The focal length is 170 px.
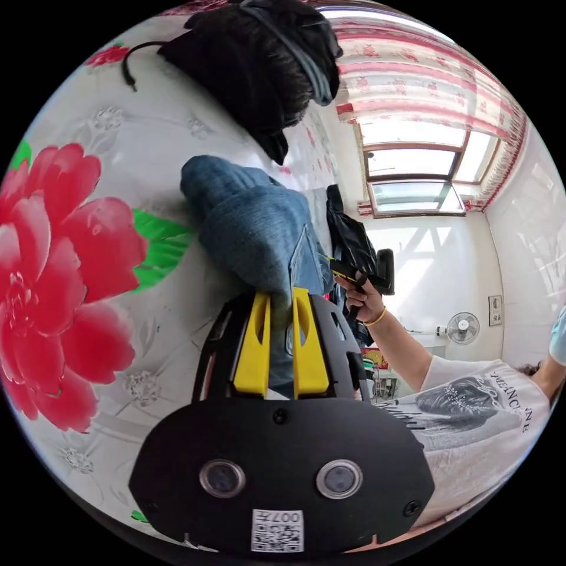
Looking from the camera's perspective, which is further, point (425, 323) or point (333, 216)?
point (425, 323)

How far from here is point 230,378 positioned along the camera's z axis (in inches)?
2.46

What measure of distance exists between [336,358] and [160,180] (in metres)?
0.223

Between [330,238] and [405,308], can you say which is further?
[405,308]

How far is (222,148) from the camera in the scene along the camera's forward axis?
0.207m

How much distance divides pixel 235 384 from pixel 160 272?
0.449 feet

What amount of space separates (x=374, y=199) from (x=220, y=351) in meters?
3.159

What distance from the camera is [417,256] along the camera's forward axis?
2315 mm

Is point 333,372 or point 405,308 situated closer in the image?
point 333,372

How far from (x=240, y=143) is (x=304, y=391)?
1.284ft

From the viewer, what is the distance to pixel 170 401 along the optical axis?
0.122 m

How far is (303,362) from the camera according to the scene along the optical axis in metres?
0.071

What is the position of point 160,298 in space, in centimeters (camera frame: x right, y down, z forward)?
(-12.1, 1.0, 13.4)

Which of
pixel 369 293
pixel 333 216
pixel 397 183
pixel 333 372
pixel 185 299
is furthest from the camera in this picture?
pixel 397 183

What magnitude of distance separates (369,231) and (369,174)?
3.348 feet

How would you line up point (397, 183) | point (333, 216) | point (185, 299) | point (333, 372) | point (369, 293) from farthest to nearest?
point (397, 183), point (333, 216), point (369, 293), point (185, 299), point (333, 372)

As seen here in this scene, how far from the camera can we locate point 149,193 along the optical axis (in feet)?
0.382

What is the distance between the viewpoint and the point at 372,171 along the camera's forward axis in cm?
210.7

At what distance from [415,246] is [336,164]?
1.919 m

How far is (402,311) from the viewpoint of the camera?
8.049 feet

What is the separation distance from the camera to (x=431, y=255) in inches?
85.82

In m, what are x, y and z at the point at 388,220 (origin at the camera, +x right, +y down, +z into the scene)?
(1.898, -1.236, 2.542)

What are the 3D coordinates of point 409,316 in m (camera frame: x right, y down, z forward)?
(2.194, 0.489, 2.401)
